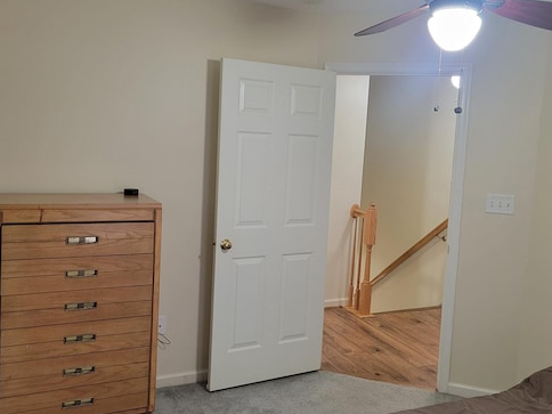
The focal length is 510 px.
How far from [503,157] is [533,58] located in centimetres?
58

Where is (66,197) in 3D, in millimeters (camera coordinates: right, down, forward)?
(-1031, -46, 2528)

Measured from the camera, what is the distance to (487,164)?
2.95 m

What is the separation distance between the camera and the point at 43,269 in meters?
2.31

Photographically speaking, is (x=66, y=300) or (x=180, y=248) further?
(x=180, y=248)

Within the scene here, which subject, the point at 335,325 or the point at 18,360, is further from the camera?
the point at 335,325

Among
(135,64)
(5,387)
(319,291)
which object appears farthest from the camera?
(319,291)

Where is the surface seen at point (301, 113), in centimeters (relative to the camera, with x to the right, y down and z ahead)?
(16, -58, 311)

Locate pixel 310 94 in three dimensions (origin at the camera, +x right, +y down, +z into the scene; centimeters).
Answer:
(22, -70, 312)

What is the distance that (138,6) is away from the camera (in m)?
2.78

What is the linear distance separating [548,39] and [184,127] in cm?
213

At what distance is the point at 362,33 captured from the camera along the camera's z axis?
217cm

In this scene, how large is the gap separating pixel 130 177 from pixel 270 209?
842 mm

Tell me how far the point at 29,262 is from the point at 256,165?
4.33ft

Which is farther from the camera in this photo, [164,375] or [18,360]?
[164,375]

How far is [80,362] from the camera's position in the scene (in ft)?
7.97

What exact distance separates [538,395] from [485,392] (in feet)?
3.43

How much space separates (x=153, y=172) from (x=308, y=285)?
122 cm

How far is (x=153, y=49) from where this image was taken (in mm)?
2840

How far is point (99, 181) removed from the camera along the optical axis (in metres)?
2.80

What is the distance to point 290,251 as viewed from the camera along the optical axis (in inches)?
126

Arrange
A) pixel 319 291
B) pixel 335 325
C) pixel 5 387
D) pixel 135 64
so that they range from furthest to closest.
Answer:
pixel 335 325 > pixel 319 291 > pixel 135 64 > pixel 5 387

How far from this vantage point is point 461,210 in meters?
3.02
